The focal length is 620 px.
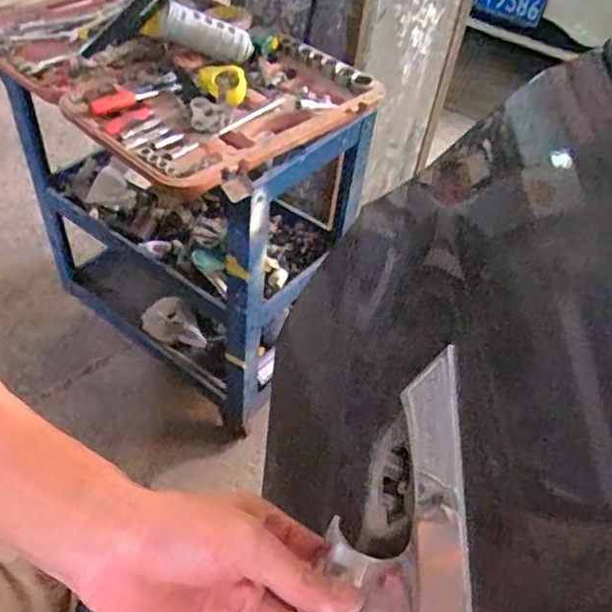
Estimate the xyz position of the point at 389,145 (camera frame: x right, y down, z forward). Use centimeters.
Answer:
(19.9, -38.8, 155.2)

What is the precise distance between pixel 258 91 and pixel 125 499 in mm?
952

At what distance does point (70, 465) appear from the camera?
287 mm

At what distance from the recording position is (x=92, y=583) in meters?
0.28

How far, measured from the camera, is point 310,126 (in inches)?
41.12

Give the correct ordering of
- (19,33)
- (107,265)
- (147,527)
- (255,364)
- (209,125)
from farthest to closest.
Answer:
(107,265), (255,364), (19,33), (209,125), (147,527)

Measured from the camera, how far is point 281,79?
3.835ft

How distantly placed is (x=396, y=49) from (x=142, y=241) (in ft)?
2.22

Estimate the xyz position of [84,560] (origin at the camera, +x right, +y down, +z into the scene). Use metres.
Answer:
(-0.104, 0.120, 0.276)

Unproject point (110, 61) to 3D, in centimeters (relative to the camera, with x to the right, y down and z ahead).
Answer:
(-35.2, -43.7, 110.7)

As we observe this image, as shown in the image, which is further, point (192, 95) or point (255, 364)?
point (255, 364)

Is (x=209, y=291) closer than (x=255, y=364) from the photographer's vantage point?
Yes

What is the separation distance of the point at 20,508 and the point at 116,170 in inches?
51.11

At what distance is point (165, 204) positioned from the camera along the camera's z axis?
4.625 feet

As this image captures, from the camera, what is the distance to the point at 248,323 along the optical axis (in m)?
1.23

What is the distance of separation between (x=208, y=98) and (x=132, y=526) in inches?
34.64

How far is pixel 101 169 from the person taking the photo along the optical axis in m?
1.47

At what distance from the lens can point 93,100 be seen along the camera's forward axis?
1046 mm

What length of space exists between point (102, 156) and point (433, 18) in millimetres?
792

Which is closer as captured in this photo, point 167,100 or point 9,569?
point 9,569

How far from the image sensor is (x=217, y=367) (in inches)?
60.06

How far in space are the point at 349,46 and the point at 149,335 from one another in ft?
2.71

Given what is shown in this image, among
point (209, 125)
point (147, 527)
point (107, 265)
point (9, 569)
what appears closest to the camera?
point (147, 527)
